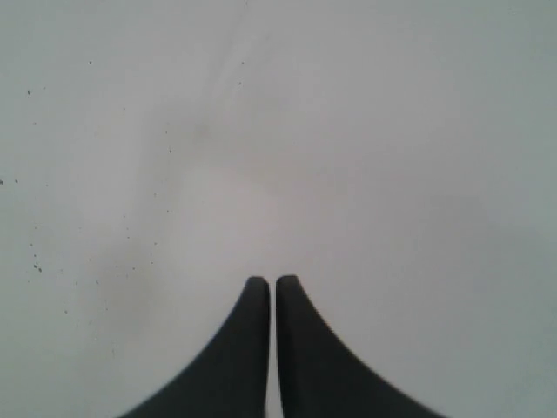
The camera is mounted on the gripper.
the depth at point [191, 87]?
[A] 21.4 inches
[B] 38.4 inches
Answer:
A
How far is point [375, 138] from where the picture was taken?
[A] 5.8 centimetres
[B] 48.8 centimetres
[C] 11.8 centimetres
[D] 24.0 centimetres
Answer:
B
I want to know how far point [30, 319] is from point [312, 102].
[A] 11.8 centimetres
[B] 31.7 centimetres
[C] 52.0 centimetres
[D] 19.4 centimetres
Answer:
C
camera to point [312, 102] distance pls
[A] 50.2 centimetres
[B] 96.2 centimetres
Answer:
A
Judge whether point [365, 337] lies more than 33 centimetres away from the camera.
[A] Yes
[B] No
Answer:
A
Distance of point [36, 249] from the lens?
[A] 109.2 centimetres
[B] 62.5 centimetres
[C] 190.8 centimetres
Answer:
B
